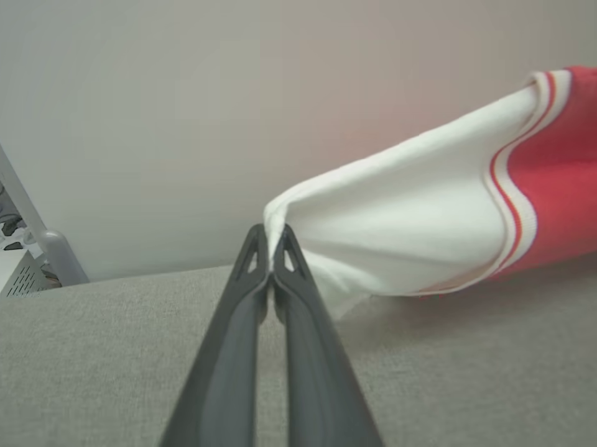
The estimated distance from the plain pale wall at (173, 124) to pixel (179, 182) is 88 mm.
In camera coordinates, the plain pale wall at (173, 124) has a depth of 368 mm.
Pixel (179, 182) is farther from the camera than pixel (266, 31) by 99 mm.
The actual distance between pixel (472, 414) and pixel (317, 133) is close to 333 mm.
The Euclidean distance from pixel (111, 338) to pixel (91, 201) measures 299 mm.
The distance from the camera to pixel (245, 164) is 423 mm.
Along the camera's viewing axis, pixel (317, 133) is 413 mm out.
